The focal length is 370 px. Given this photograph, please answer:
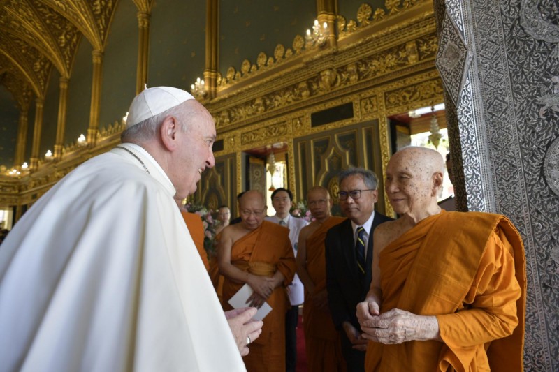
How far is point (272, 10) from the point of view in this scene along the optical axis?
763 centimetres

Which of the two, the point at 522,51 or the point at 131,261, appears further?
the point at 522,51

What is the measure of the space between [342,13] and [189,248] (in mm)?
6578

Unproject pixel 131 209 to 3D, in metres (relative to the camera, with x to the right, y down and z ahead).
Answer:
(-0.34, 0.05, 0.83)

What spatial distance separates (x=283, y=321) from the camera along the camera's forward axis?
3299 mm

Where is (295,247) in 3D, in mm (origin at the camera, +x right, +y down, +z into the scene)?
(216, 844, 5043)

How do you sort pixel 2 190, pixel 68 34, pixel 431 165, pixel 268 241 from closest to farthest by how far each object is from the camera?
pixel 431 165 → pixel 268 241 → pixel 68 34 → pixel 2 190

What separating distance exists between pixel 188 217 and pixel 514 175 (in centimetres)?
241

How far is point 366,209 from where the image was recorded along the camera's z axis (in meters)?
2.59

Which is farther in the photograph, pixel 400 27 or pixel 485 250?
pixel 400 27

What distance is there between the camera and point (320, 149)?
6.60 m

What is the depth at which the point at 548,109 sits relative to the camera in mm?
1876

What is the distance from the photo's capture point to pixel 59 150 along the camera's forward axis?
50.1 ft

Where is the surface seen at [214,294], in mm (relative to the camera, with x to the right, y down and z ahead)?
(-151, 255, 860)

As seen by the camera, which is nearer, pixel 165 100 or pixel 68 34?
pixel 165 100

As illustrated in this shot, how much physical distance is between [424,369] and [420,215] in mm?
660

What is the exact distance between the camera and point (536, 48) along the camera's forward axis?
76.7 inches

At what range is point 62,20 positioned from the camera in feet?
49.3

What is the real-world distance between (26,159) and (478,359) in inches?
857

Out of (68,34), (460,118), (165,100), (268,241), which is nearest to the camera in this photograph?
(165,100)

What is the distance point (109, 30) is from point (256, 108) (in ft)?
30.0

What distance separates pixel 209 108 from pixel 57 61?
10879 millimetres

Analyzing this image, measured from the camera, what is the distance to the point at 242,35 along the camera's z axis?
327 inches
